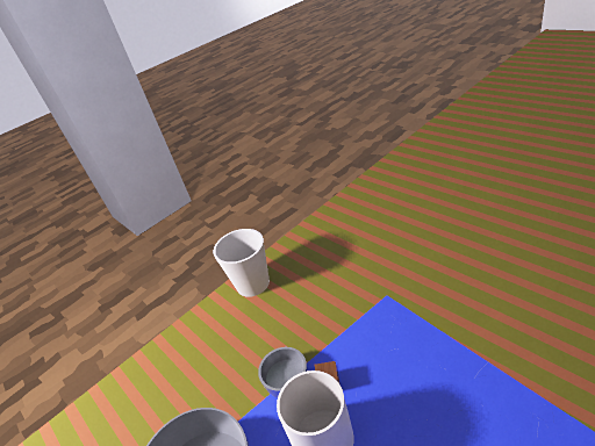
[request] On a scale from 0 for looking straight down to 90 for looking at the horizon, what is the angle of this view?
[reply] around 53 degrees
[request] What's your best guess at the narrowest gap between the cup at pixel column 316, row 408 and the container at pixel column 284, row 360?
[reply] around 26 mm
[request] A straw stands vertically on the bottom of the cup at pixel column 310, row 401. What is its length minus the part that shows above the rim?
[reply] around 78 mm
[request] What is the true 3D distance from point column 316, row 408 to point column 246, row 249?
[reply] around 278 mm
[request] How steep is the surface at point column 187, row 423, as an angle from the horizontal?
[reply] around 83 degrees
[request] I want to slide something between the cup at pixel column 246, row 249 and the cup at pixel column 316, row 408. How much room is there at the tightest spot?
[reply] around 205 mm
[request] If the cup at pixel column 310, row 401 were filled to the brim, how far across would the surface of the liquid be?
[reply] around 64 mm
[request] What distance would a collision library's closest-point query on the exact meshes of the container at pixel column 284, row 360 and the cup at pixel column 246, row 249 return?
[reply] around 126 mm
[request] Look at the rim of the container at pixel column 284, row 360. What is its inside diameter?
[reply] around 55 mm
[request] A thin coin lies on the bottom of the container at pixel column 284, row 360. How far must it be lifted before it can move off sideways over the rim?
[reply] around 20 mm
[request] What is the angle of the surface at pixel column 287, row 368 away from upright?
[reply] around 90 degrees
